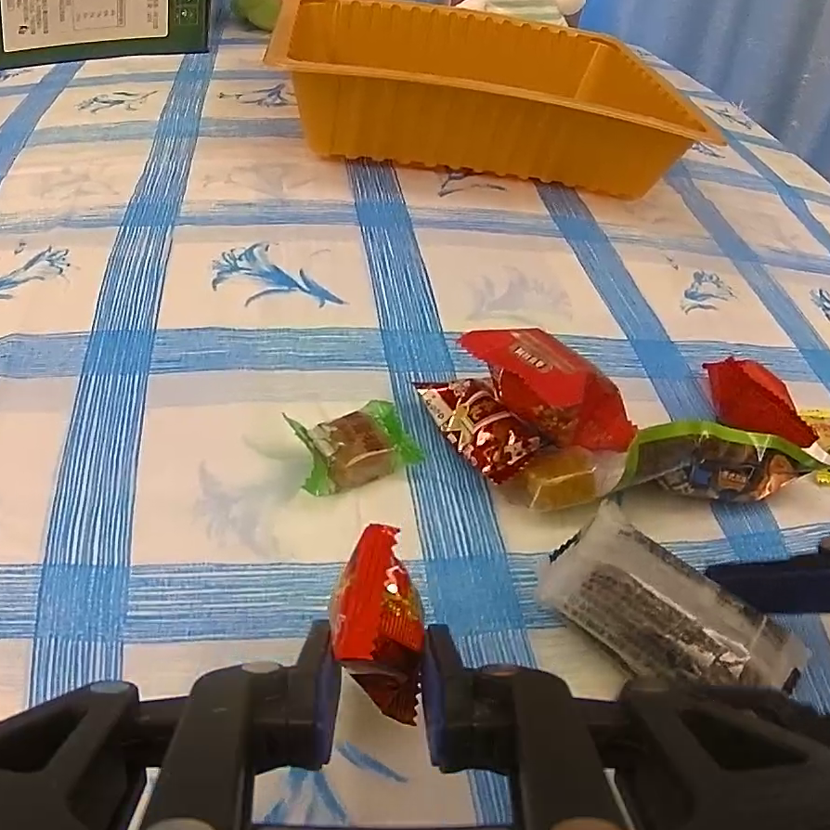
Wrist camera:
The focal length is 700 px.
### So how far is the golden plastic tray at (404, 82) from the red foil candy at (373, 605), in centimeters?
29.4 centimeters.

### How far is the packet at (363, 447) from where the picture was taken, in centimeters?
22.6 centimeters.

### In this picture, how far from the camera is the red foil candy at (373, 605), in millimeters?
139 millimeters.

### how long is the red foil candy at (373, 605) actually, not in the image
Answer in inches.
1.6 inches.

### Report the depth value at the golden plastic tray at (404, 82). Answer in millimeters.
322 millimeters.

